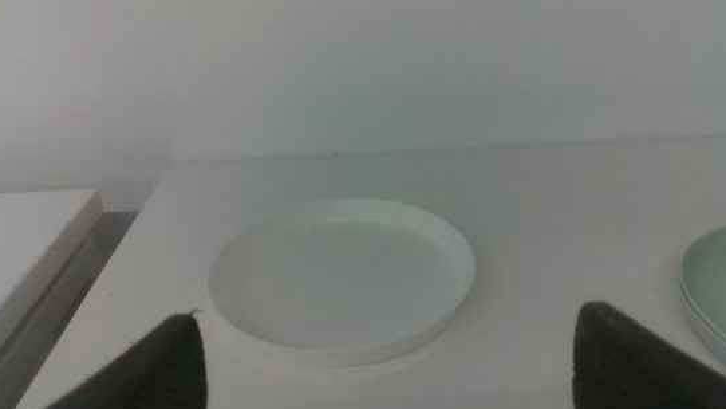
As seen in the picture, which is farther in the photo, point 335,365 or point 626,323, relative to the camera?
point 335,365

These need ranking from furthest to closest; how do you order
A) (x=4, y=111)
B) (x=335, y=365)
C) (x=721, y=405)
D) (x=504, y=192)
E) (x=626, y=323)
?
(x=4, y=111) > (x=504, y=192) > (x=335, y=365) > (x=626, y=323) > (x=721, y=405)

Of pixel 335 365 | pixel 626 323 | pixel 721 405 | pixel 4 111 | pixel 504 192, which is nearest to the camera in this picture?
pixel 721 405

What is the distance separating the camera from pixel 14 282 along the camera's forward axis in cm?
45.4

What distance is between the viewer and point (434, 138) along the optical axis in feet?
2.04

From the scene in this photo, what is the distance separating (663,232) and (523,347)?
18.4 centimetres

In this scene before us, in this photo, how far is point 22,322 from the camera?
0.48 meters

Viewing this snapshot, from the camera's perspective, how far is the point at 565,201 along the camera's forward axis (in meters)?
0.52

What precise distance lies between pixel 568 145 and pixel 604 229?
0.553 feet

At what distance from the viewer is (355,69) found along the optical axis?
1.925 ft

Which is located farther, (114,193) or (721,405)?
(114,193)

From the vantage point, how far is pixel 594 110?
0.61m

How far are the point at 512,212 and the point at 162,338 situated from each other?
435 mm

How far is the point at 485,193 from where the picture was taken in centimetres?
54.0

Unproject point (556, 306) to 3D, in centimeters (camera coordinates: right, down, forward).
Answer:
(12.7, 6.7, 39.5)

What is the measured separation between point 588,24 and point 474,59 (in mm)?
109

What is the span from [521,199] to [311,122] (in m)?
0.22

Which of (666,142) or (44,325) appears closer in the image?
(44,325)

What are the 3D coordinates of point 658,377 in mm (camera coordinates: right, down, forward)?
(43, 25, 87)

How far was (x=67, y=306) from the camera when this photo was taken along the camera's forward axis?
53.3cm

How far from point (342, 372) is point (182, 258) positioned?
18.2cm

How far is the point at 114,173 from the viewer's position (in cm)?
64.1

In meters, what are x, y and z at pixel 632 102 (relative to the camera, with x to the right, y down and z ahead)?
(0.271, -0.102, 0.604)
